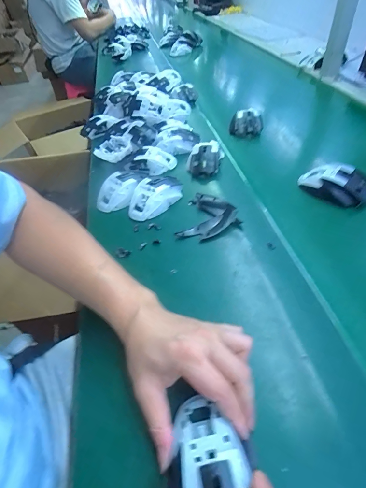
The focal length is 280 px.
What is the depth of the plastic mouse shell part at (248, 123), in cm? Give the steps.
Edge pixels: (229, 124), (263, 124)
Actual size ≈ 8.1 cm
Apparent size = 263 - 229 = 34 px
Depth = focal length · actual size / apparent size = 280 · 8.1 / 34 = 66.7 cm
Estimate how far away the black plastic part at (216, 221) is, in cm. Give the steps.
Edge pixels: (175, 236), (241, 221)
Actual size ≈ 11.1 cm
Apparent size = √((241 - 175)² + (236 - 221)²) = 68 px
Depth = focal length · actual size / apparent size = 280 · 11.1 / 68 = 45.7 cm
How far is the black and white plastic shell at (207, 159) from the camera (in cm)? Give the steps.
Edge pixels: (205, 141), (205, 179)
Actual size ≈ 7.6 cm
Apparent size = 179 - 141 = 38 px
Depth = focal length · actual size / apparent size = 280 · 7.6 / 38 = 56.0 cm
